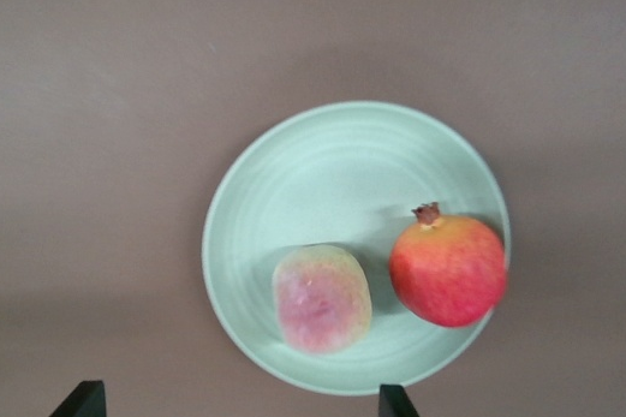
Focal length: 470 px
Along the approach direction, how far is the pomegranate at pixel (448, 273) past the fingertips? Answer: 13.3 centimetres
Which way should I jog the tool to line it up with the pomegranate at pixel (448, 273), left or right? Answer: Right
